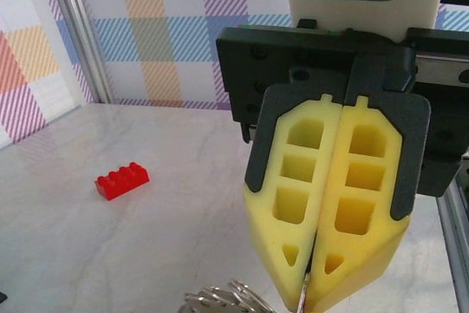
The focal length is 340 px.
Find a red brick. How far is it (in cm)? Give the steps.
Location: (121, 182)
Endpoints: (99, 191), (145, 168)
Size in pixels = sqrt((145 - 99)^2 + (191 - 168)^2) = 51 px
True size: about 6.7 cm
Depth = focal length * true size / size in pixels = 340 * 6.7 / 51 = 44.7 cm
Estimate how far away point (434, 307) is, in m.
0.295
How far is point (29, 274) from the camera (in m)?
0.352
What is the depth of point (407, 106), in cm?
10.3
